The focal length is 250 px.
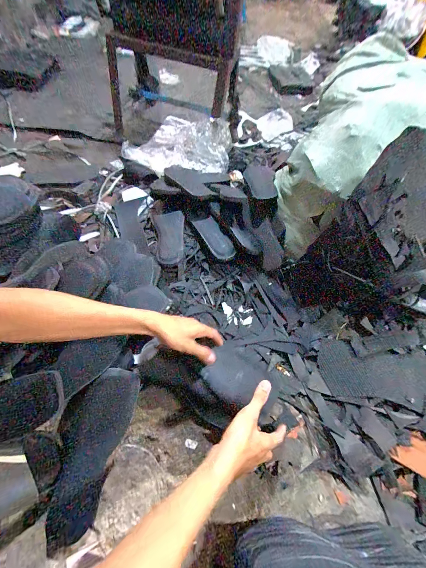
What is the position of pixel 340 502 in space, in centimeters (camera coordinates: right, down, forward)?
(21.6, 37.1, 42.3)

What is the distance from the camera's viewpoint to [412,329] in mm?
545

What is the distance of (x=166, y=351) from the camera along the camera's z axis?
19.92 inches

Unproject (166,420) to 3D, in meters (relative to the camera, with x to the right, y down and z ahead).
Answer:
(-0.087, 0.258, 0.473)

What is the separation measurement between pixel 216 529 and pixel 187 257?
21.21 inches

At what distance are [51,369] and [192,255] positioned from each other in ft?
1.295

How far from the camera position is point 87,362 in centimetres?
47.5

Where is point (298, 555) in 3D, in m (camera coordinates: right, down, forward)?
(0.130, 0.413, 0.380)

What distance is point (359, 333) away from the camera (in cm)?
54.5

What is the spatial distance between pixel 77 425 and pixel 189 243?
0.466 m

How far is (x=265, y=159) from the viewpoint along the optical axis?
100.4cm

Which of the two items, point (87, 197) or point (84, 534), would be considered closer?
point (84, 534)

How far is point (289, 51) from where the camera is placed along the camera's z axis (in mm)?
1501

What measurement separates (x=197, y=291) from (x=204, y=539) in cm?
45.6

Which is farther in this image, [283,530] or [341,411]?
[341,411]

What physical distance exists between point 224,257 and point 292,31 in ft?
7.273

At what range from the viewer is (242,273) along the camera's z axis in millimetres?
631

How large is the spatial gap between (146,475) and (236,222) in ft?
1.875

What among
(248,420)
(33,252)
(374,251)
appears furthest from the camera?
(33,252)

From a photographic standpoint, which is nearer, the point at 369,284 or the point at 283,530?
the point at 283,530

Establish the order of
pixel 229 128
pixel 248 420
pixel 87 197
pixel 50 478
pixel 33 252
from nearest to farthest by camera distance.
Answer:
pixel 248 420 < pixel 50 478 < pixel 33 252 < pixel 87 197 < pixel 229 128

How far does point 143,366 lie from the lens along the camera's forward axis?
0.498 meters

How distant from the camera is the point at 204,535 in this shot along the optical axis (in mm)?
401
